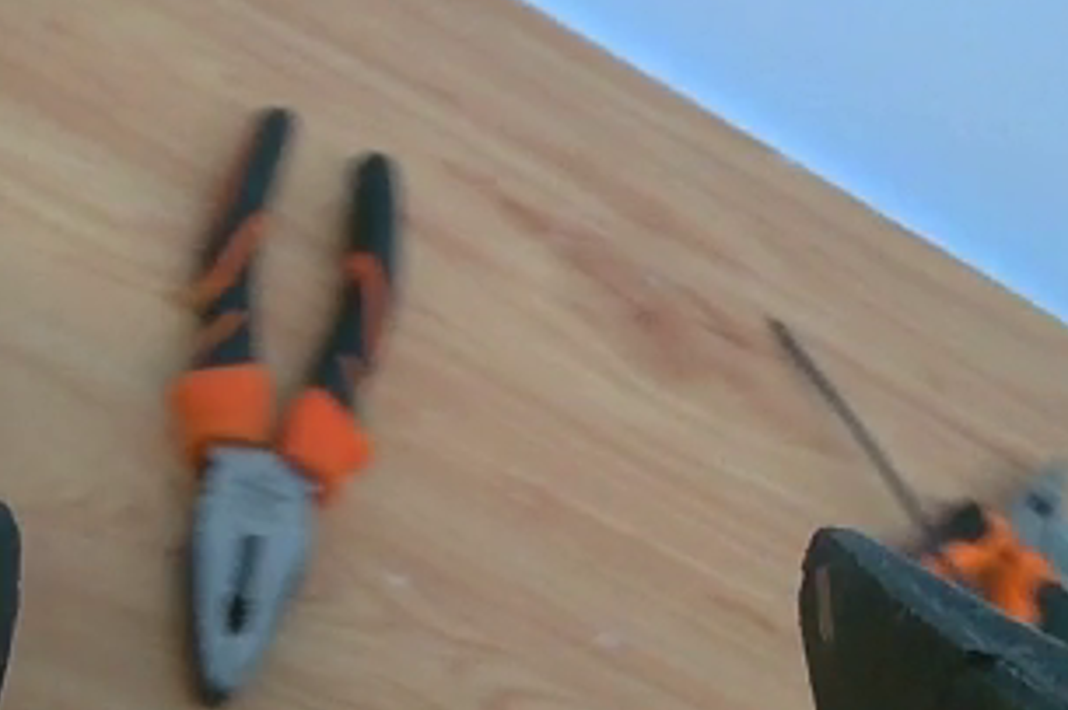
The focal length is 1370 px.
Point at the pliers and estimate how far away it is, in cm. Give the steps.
Position in the image: (267, 473)
Opposite edges: (171, 394), (361, 427)
Span in the image = √((361 − 171)² + (427 − 394)²) = 193 px
Real span ≈ 5.0 cm
Depth = focal length × real span ÷ span in the image = 1370 × 5.0 ÷ 193 = 35.5 cm
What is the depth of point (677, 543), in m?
0.423
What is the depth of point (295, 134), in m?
0.459
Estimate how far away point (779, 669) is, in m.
0.410
